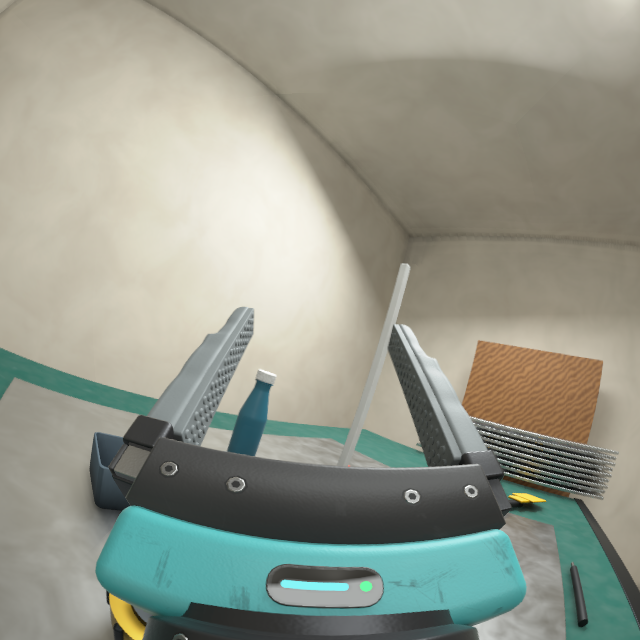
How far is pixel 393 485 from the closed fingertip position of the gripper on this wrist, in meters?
0.119

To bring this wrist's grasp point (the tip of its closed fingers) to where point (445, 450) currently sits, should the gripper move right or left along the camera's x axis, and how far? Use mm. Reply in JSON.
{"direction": "right", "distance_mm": 39}

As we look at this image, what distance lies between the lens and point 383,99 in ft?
4.452

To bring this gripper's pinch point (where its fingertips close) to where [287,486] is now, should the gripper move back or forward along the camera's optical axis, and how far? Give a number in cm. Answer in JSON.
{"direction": "back", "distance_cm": 11.6}

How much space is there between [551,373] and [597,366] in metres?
0.346

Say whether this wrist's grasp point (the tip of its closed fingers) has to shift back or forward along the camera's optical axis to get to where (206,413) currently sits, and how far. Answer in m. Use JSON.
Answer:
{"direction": "back", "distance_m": 0.074}

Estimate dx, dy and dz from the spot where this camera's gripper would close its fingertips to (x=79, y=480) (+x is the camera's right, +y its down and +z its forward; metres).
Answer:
(-0.267, 0.172, 0.037)

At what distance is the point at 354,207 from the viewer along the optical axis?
221.5 centimetres

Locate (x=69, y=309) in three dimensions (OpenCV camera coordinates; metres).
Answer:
(-1.129, -0.047, 0.960)

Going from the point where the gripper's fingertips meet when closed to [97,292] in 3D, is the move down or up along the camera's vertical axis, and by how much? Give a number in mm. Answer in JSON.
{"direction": "up", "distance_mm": 132}

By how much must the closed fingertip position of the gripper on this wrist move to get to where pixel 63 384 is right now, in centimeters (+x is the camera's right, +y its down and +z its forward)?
(-53.3, 12.8, 25.4)

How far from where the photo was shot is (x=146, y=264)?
3.969ft

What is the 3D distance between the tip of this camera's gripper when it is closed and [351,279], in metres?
2.160

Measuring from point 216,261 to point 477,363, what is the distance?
1826 millimetres

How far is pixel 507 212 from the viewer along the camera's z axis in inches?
73.46

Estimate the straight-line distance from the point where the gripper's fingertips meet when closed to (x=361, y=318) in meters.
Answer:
2.301

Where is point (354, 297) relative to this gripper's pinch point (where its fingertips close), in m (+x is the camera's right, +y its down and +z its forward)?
(0.280, -0.189, 2.173)

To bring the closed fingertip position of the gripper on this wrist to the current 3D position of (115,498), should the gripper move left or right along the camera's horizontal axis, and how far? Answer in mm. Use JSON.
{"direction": "left", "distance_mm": 206}

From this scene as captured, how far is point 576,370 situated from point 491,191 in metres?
1.400

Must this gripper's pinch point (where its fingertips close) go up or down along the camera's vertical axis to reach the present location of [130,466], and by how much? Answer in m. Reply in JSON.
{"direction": "down", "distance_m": 0.032}
